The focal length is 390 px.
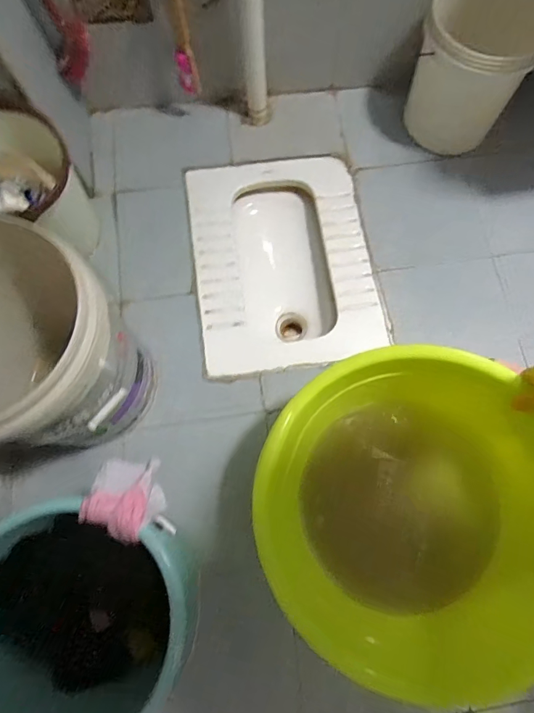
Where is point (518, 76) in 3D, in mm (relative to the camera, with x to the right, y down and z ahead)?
(546, -601, 832)

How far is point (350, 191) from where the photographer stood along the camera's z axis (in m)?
1.028

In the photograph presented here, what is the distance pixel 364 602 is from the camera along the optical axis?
616 mm

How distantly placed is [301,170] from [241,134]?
0.648 ft

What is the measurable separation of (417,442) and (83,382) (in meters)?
0.583

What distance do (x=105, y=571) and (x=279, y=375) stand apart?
48.8cm

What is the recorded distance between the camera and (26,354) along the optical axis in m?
0.801

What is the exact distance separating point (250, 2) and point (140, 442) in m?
0.946

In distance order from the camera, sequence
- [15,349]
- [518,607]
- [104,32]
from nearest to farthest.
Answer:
[518,607]
[15,349]
[104,32]

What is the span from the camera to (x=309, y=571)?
2.104ft

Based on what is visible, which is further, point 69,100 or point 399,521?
point 69,100

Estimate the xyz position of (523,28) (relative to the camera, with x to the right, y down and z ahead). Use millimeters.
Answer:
(710, -901, 1068)

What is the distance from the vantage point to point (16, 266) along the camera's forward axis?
2.336 feet

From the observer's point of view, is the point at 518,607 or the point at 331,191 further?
the point at 331,191

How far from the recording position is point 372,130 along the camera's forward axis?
3.460ft

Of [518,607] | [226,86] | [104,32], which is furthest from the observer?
[226,86]

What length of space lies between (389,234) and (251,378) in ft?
1.649

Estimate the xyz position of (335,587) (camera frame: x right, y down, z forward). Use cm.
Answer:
(11.5, 38.2, 63.0)

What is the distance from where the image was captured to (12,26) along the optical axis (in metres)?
0.882

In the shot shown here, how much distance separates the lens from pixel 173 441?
853 millimetres

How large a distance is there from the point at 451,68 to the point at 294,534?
0.977 meters

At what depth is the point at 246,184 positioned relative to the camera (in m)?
1.034

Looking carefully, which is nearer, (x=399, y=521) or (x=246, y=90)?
(x=399, y=521)
